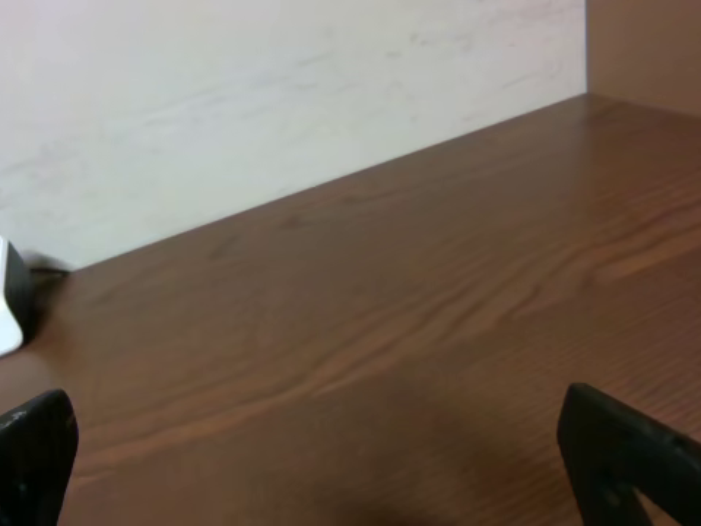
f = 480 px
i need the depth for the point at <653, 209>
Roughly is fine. 41 cm.
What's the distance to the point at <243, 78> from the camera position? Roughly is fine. 51 cm.
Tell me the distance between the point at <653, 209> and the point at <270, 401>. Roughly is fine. 34 cm.
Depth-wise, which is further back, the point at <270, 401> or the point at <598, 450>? The point at <270, 401>.
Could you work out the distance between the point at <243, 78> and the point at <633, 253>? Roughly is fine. 41 cm.
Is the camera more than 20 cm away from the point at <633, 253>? Yes.
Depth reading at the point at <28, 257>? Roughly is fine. 53 cm.
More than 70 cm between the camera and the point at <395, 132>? No.
